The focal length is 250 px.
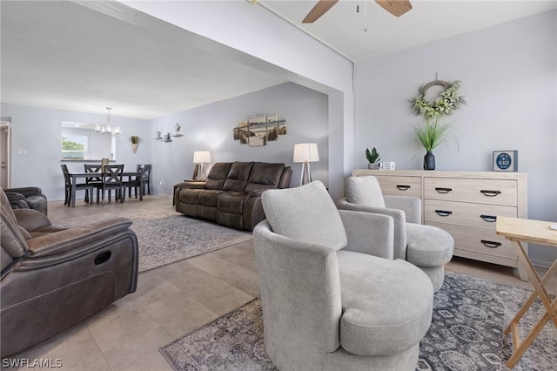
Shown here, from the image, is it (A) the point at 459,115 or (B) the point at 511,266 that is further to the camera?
(A) the point at 459,115

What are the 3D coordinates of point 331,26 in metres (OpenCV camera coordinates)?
(0.57, -1.72, 2.74)

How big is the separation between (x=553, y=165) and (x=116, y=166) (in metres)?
7.80

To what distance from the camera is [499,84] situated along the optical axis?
269 centimetres

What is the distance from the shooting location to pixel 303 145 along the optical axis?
376 centimetres

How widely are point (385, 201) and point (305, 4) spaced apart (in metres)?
2.02

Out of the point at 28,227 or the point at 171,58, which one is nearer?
the point at 28,227

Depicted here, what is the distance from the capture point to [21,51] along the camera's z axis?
11.1 feet

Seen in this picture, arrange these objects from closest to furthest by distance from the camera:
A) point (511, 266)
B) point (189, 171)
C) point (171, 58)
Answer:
point (511, 266) < point (171, 58) < point (189, 171)

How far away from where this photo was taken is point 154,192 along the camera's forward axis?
8.21 metres

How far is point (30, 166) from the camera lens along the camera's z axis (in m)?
6.30

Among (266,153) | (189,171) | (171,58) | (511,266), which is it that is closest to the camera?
(511,266)

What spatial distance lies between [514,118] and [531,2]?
3.38 feet

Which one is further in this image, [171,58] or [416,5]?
[171,58]

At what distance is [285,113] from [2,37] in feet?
12.3

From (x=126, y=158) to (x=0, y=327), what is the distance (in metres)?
7.85

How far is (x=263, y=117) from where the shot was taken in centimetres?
498

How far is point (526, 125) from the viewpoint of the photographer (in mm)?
2553

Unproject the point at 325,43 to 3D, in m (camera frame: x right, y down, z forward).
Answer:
(0.57, -1.75, 3.11)

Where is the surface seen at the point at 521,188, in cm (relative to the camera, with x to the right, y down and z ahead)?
(214, 3, 224)

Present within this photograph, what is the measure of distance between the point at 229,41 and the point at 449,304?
2.66m

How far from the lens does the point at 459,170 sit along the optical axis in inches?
116

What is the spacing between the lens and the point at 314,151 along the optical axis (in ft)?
12.4
